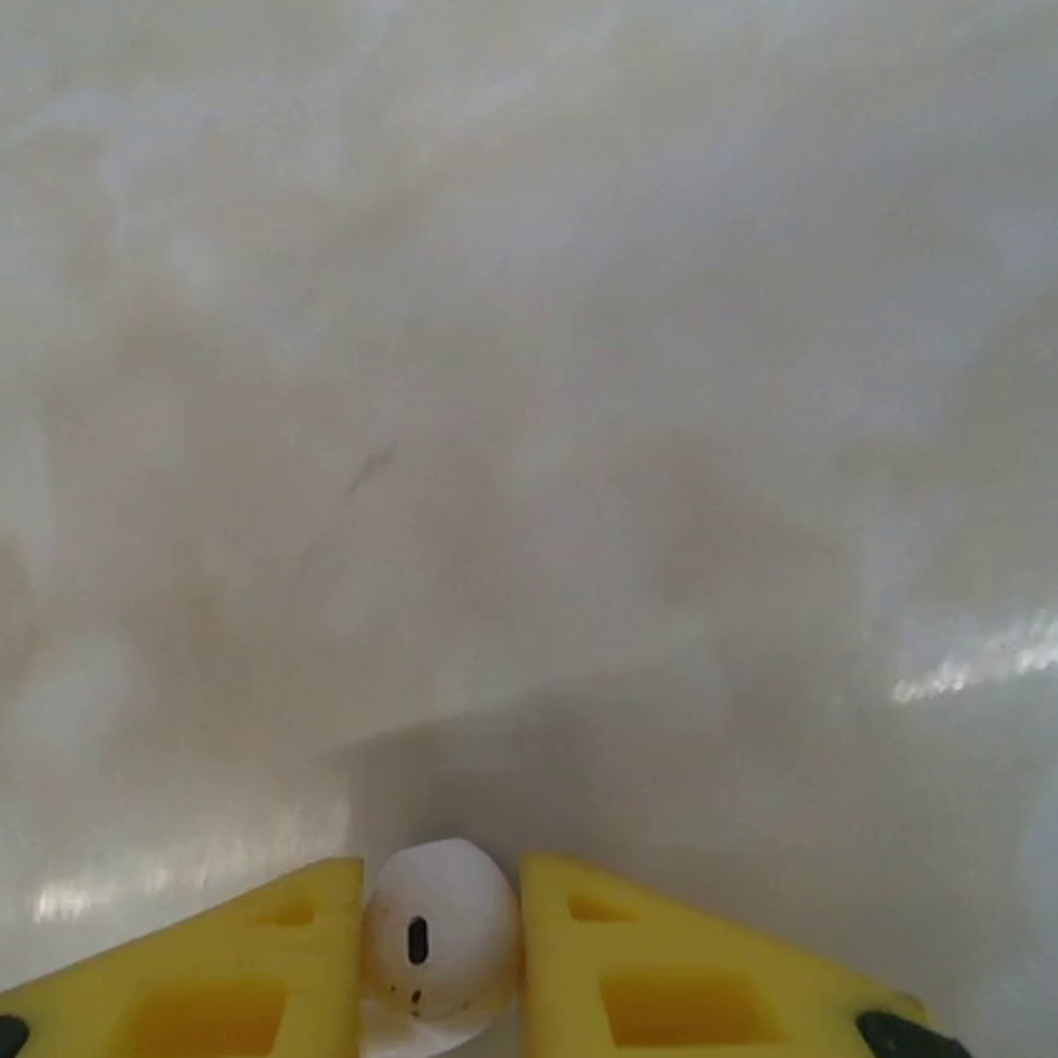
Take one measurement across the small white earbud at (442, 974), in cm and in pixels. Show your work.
Physical span ≈ 1.9 cm
Endpoints: (442, 841), (442, 1049)
Apparent span = 1049 − 841 = 208 px
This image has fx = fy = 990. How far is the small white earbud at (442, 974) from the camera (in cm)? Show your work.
Depth = focal length × physical span / apparent span = 990 × 1.9 / 208 = 9.0 cm
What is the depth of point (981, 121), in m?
0.09
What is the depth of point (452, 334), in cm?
9.9
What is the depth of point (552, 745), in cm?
9.5
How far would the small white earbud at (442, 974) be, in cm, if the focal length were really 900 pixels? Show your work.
Depth = focal length × physical span / apparent span = 900 × 1.9 / 208 = 8.2 cm
